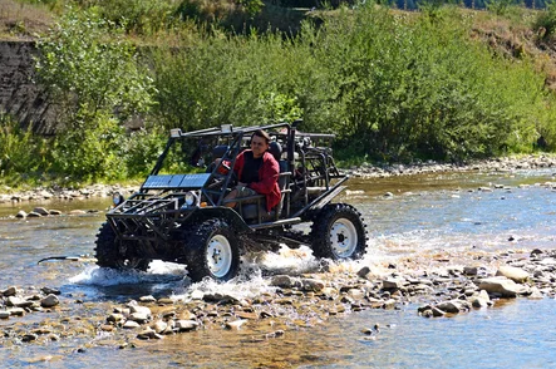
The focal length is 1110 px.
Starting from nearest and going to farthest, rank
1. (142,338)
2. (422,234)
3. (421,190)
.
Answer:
(142,338) → (422,234) → (421,190)

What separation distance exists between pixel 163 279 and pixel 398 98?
24.8 meters

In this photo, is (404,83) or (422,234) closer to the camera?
(422,234)

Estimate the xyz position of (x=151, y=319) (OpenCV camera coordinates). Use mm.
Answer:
(-1366, 1454, 11923)

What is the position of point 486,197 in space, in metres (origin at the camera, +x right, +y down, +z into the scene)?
(4.80, 0.30, 25.58)

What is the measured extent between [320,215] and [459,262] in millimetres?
2091

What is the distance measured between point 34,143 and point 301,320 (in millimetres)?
21111

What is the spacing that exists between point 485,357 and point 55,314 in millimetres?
4895

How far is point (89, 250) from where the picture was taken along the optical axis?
692 inches

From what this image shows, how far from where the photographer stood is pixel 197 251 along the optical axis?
13150 millimetres

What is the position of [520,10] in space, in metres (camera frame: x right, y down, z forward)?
(13.65, -9.80, 62.69)

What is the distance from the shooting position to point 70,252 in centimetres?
1738

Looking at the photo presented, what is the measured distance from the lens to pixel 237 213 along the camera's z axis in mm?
13900

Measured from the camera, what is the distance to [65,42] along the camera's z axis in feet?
104

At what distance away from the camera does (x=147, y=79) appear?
32.9m

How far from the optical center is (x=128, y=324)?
11647 mm

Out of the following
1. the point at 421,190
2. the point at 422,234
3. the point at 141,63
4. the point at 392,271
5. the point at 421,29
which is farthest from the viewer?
the point at 421,29

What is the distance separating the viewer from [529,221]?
20497 mm

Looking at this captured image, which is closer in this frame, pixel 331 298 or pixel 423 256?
pixel 331 298

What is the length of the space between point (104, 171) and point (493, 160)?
15780 millimetres

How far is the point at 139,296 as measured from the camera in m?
13.3

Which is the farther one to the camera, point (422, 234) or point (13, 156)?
point (13, 156)

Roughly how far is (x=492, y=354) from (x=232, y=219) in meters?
4.56
